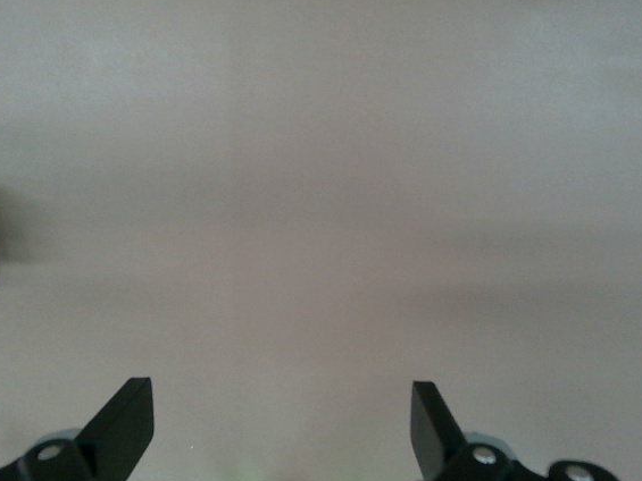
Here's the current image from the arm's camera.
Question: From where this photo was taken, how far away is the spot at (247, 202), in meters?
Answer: 0.571 meters.

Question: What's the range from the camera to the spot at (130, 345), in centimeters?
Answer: 62.5 centimeters.

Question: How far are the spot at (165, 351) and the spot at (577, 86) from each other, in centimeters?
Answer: 64.5 centimeters.

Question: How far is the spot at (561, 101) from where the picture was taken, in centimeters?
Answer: 53.7 centimeters.

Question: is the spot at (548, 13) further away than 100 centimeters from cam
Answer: No.

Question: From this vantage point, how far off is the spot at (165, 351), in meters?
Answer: 0.627 meters.

